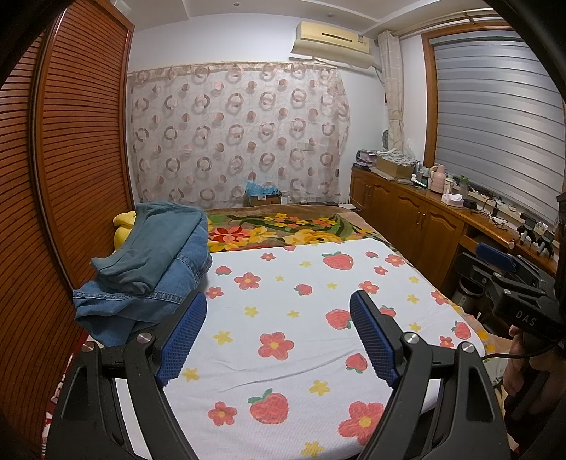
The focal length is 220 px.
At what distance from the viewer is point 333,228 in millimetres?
1294

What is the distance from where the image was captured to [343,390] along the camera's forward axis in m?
0.219

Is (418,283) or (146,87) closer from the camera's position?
(418,283)

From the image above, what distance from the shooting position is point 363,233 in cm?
124.2

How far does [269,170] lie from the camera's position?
2.050 m

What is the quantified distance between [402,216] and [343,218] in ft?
1.816

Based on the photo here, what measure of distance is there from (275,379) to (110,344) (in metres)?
0.237

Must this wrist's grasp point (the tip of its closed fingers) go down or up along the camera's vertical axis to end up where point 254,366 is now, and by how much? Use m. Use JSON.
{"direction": "down", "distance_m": 0.135}

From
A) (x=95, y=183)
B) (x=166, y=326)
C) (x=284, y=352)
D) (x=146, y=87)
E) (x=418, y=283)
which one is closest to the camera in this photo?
(x=166, y=326)

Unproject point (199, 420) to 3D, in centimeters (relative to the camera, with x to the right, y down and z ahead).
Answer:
(-8.9, 20.8, 17.5)

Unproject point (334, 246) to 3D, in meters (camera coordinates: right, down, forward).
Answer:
(0.151, 0.019, 0.554)

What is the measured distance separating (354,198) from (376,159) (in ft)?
1.673

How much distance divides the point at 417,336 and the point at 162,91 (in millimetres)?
2282

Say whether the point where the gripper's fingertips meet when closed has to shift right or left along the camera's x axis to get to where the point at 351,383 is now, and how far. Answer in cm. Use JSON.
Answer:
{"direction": "right", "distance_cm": 9.8}

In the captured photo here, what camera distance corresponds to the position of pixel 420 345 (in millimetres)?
62

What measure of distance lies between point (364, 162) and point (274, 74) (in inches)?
48.87

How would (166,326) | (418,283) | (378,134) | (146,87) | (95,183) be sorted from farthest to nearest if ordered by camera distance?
(378,134) > (146,87) > (95,183) > (418,283) > (166,326)

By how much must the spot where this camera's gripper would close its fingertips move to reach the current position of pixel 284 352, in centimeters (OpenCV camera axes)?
(1.2, 12.4, 14.9)

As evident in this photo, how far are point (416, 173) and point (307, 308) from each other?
73.37 inches

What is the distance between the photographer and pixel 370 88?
5.823 feet

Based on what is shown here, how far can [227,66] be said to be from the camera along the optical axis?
150.4 cm

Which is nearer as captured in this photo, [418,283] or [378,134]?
[418,283]

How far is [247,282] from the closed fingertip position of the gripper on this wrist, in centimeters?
30.1

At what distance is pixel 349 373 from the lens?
0.243 metres

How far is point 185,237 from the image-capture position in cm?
34.3

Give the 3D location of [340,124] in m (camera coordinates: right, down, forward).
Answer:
(0.644, -1.160, 1.924)

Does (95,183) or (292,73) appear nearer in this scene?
(95,183)
